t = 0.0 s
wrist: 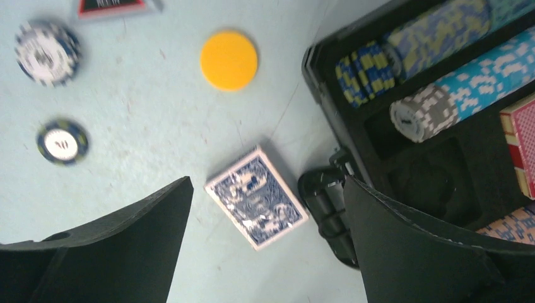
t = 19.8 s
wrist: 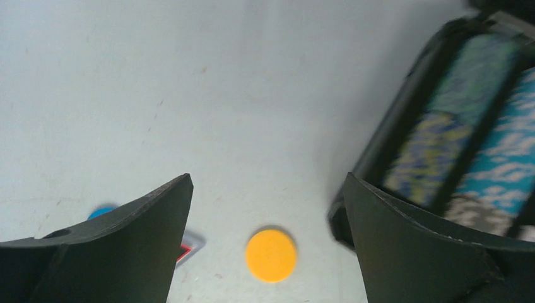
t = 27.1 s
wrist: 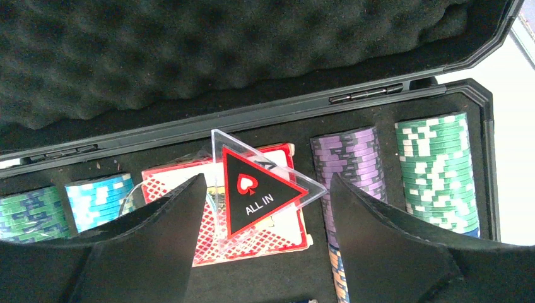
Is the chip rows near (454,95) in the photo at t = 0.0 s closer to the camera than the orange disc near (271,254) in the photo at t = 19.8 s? yes
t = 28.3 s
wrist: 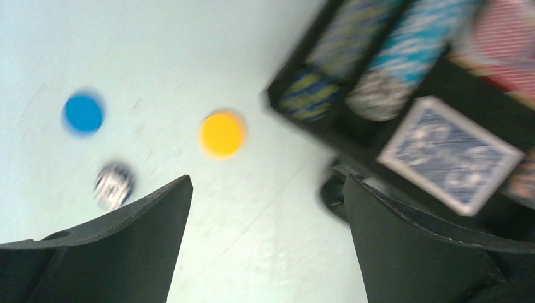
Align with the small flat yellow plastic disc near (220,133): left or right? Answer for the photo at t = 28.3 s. left
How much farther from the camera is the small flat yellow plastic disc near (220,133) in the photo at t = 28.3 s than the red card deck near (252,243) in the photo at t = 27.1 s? 14.3 cm
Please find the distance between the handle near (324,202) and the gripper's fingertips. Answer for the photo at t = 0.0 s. 13.2 cm
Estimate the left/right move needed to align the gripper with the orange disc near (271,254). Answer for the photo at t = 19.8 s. 0.3 cm right
